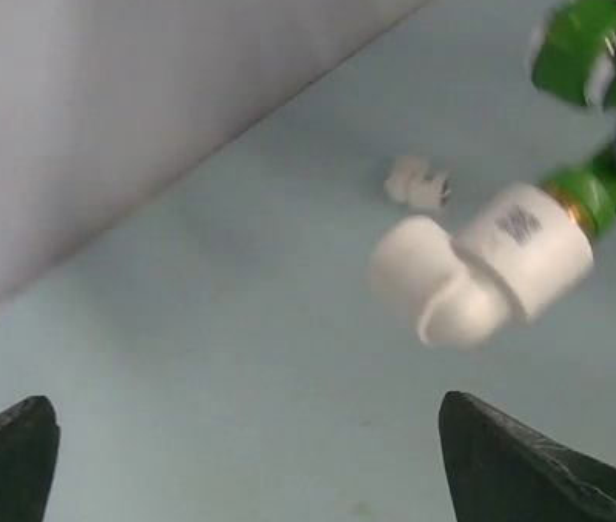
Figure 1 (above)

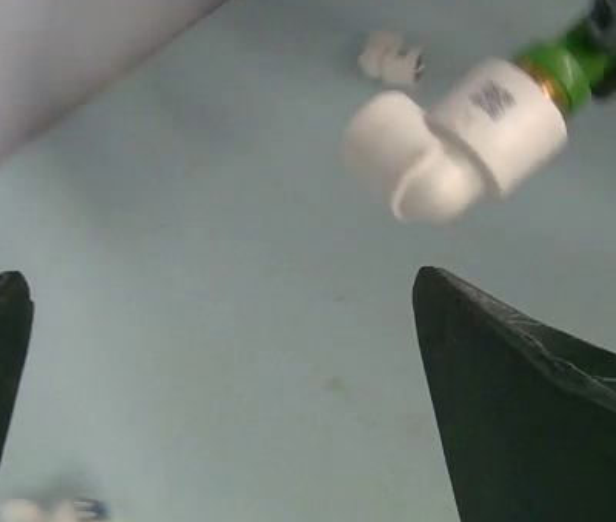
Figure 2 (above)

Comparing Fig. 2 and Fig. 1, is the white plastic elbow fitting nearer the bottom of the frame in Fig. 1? yes
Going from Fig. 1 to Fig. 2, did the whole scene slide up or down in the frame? up
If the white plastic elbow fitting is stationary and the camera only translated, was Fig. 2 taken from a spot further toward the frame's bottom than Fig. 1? yes
